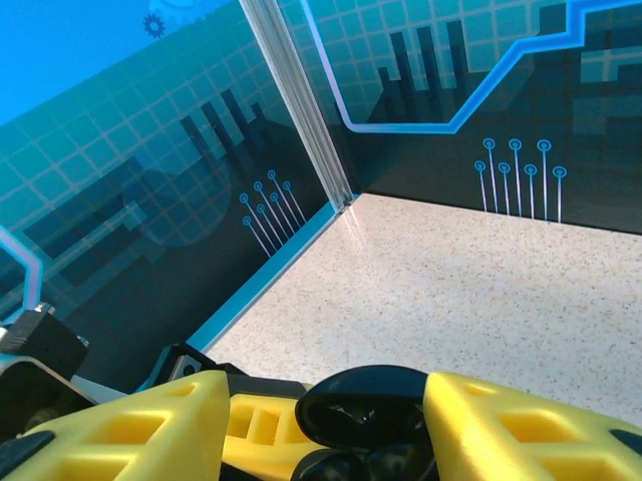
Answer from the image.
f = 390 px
Query: Estimate the distance from the camera to the spot at (318, 318). Round it. Reply in plain English.
Result: Its depth is about 60 cm.
Query: Let me know the depth of the spot at (412, 296). Round it. Reply in plain English.
Result: About 57 cm.
Query: How far does the spot at (427, 298) lie from the point of view of this shot? Round it. Reply in plain English.
Result: Close to 55 cm.
Query: Okay, the spot at (397, 65) versus the spot at (248, 58): which one's closer to the camera? Reply in plain English.
Result: Pretty sure it's the spot at (397, 65).
Query: I need to know if the spot at (603, 286) is closer than 30 cm to the camera. (Y/N)
Result: N.
Query: Please report the distance between the lens and the spot at (616, 236). Round it. Reply in plain English.
Result: The camera is 51 cm from the spot at (616, 236).
